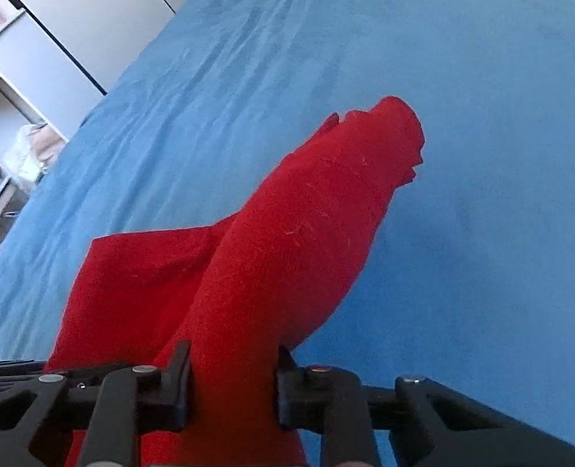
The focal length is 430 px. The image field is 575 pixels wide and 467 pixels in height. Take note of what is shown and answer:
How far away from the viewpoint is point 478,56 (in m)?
0.337

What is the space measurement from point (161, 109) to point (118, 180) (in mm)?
149

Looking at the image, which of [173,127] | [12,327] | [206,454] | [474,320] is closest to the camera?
[206,454]

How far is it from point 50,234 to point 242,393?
1.753ft

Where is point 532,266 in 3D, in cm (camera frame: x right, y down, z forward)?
(13.5, 1.6, 20.6)

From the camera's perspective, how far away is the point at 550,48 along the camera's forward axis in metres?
0.298

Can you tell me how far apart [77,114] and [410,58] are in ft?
2.878

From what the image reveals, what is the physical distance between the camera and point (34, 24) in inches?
33.53

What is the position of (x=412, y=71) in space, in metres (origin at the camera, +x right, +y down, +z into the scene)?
(0.121, -0.151, 0.370)

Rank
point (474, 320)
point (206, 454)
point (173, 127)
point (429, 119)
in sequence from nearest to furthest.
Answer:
point (206, 454), point (474, 320), point (429, 119), point (173, 127)

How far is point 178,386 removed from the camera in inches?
3.62

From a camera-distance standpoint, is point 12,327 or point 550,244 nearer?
point 550,244

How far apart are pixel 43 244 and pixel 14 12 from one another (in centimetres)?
77.1

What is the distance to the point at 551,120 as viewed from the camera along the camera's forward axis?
0.838ft

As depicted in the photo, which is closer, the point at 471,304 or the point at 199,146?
the point at 471,304

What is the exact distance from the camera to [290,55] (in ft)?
1.699

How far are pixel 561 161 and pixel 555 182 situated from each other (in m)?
0.020

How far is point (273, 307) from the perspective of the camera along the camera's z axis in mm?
120

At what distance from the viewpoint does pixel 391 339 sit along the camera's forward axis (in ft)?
0.727

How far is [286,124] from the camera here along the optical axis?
412 millimetres

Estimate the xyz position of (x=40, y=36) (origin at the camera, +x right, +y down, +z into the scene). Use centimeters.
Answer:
(-60.5, -51.5, 86.5)

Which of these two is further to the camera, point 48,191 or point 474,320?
point 48,191

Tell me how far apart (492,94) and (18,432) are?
0.354 m
